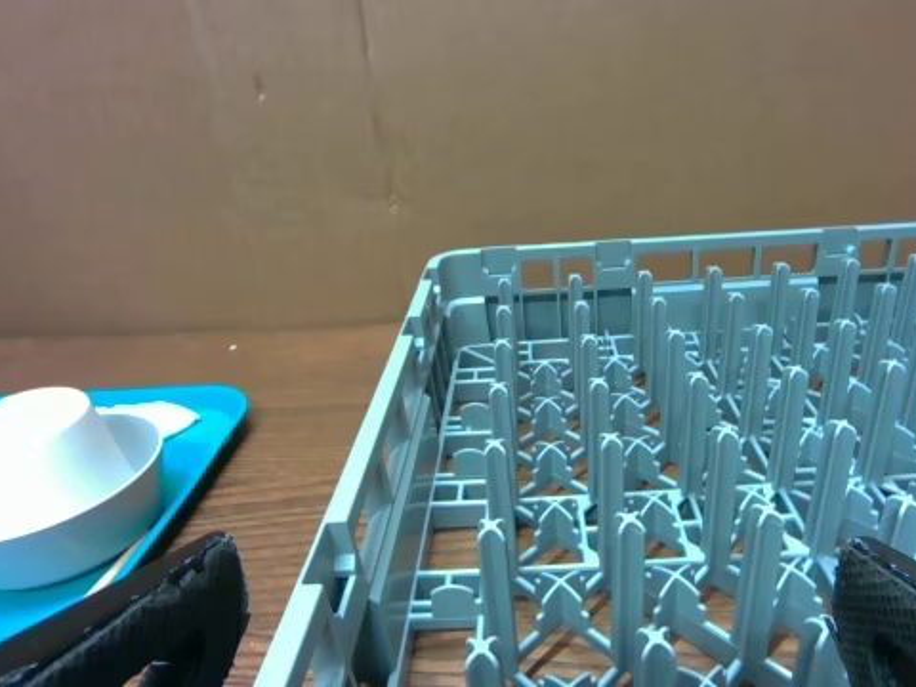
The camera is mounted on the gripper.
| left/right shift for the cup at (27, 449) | Left: 0.27 m |
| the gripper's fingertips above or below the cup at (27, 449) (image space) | Below |
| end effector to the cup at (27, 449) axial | 0.19 m |
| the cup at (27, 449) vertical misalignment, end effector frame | Down: 0.11 m |
